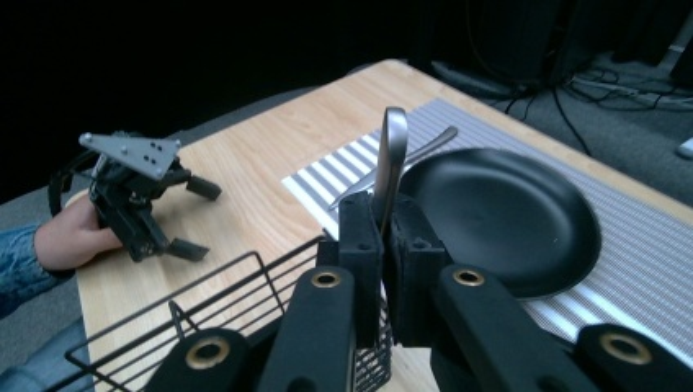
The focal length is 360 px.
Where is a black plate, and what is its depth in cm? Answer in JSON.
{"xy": [499, 213], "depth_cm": 40.0}
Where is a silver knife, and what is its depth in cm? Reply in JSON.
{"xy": [442, 139], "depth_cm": 49.9}
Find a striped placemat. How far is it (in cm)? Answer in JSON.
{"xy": [327, 175], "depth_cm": 47.8}
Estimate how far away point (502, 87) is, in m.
1.665
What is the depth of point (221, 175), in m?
0.496
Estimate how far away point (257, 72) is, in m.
1.337
